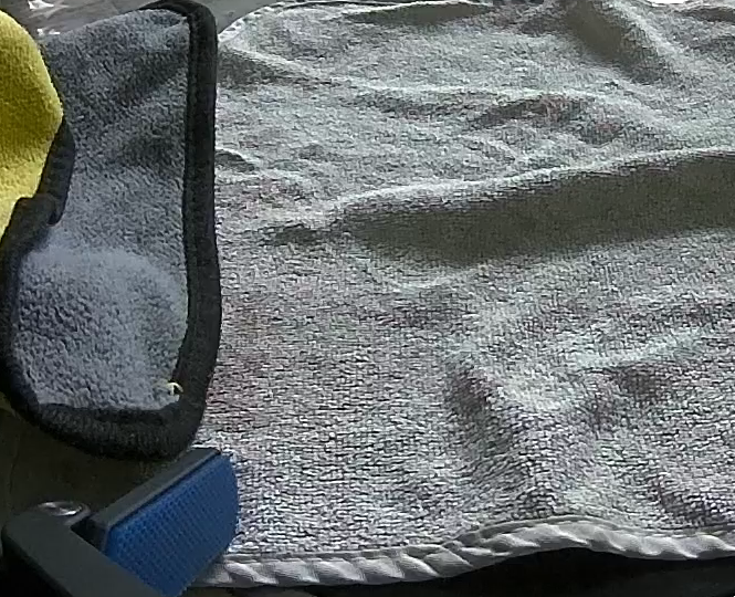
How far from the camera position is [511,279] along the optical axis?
188 millimetres

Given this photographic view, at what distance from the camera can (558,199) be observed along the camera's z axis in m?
0.202

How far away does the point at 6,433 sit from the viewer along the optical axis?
172mm

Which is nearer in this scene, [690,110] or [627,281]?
[627,281]

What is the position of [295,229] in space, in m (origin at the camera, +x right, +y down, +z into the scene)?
(-0.019, -0.017, 0.209)

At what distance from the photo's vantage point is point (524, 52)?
275 millimetres

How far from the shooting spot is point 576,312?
0.580ft

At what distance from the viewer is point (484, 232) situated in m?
0.200

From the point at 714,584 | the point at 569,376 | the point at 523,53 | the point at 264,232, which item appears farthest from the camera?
the point at 523,53

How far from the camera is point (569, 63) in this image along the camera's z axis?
0.267m

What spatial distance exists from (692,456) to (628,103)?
0.436 feet

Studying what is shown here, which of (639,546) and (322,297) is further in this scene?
(322,297)

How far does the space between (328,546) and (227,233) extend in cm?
9.8

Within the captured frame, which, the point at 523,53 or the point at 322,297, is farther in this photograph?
the point at 523,53

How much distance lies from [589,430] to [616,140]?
0.351 feet

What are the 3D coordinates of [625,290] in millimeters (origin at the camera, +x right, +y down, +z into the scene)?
(58, -2, 180)

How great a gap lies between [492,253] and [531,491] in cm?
7.0

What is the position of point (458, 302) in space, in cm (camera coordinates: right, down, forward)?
(2.0, 0.1, 18.3)

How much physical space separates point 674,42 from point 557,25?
44 millimetres

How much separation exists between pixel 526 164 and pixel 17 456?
0.153 m

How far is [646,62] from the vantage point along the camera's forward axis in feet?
0.827

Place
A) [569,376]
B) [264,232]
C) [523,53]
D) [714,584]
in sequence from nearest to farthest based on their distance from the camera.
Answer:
[714,584] → [569,376] → [264,232] → [523,53]

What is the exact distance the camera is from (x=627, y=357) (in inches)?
6.44
